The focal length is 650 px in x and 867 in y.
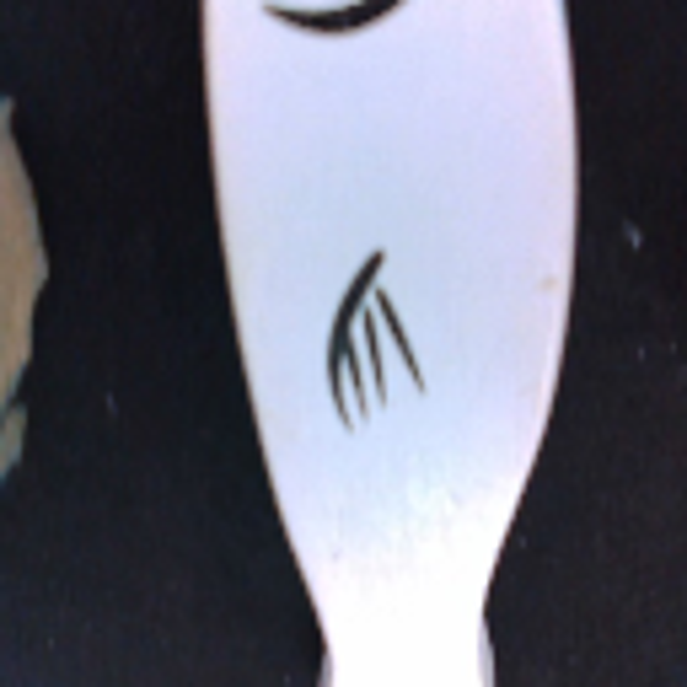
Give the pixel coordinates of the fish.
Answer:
(389, 324)

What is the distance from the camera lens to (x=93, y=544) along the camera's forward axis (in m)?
0.08
